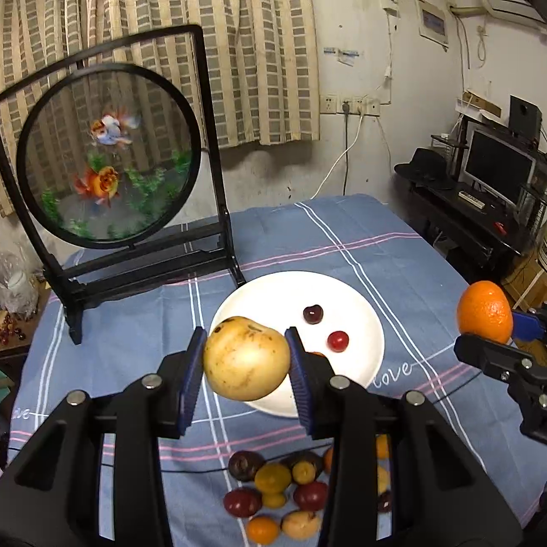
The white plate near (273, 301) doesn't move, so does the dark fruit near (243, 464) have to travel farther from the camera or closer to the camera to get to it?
farther
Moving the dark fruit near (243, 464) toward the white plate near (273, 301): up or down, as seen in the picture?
up
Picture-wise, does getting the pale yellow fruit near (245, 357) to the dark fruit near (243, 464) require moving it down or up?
down
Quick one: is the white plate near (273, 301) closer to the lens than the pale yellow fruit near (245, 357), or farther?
farther
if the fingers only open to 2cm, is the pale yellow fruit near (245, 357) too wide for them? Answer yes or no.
yes
